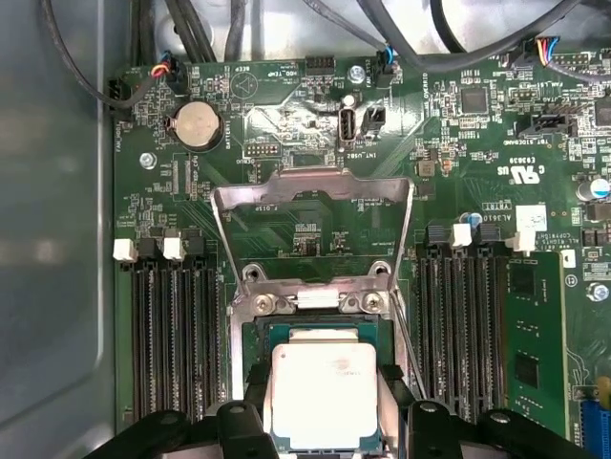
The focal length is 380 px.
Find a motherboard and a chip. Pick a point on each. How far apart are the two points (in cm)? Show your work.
Motherboard: pixel (501, 145), depth ≈ 16.6 cm
Chip: pixel (474, 99), depth ≈ 16.7 cm
Gap across the image ≈ 2.4 cm
Depth gap = 16.7 - 16.6 = 0.1 cm
Distance = √(gap across the image² + depth gap²) = √(2.4² + 0.1²) = 2.4 cm
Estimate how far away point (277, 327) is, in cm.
15.7
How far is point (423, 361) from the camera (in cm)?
16.1
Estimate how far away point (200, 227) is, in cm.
16.8
